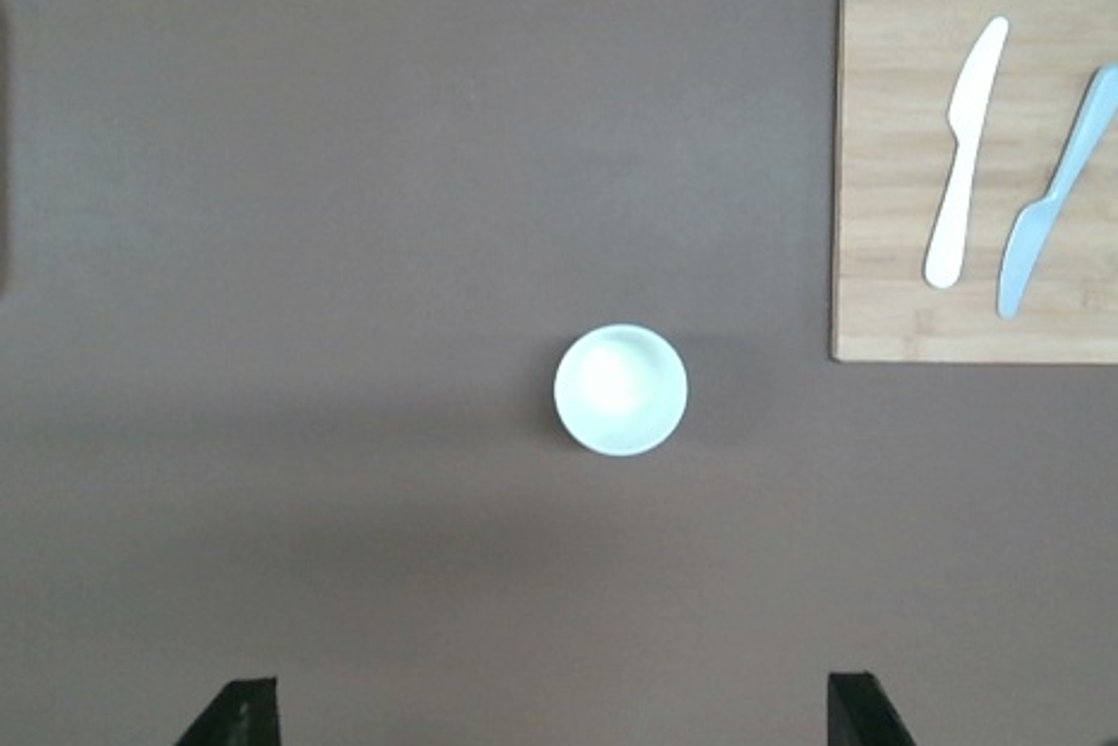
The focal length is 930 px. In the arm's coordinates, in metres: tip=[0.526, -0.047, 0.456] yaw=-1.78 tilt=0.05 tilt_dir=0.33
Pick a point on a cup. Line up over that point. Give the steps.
Cup: pixel (620, 392)
Going straight down, the gripper lands at: (608, 392)
Gap right in the picture ≈ 0.007 m
Gap up in the picture ≈ 0.000 m
Picture right, in the arm's axes = (cos(yaw), sin(yaw)) = (cos(-1.78), sin(-1.78)) = (-0.208, -0.978)
Picture up, in the arm's axes = (-sin(yaw), cos(yaw)) = (0.978, -0.208)
Move = gap right × picture right + gap up × picture up = 0.007 × (-0.208, -0.978) + 0.000 × (0.978, -0.208) = (-0.001, -0.007) m
Target = tip + move = (0.526, -0.047) + (-0.001, -0.007) = (0.525, -0.054) m
Length of the move = √((-0.001)² + (-0.007)²) = 0.007 m
Lined up before the move (within 0.02 m)? 0.007 < 0.02, so yes
